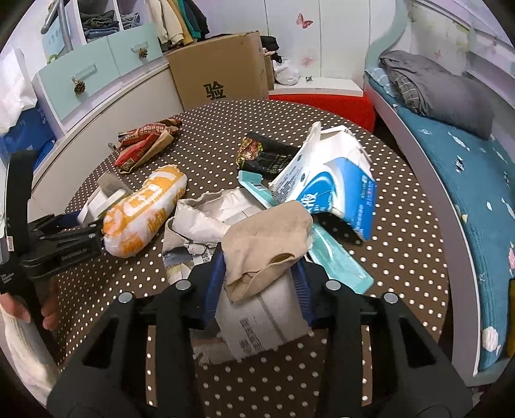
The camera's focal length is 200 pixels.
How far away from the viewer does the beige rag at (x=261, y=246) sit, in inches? 4.4 inches
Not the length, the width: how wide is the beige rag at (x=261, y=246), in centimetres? 5.7 centimetres
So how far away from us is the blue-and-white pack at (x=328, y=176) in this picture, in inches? 5.9 inches
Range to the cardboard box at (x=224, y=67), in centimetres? 79.7 centimetres
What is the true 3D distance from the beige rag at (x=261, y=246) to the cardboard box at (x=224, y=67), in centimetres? 96.4 centimetres
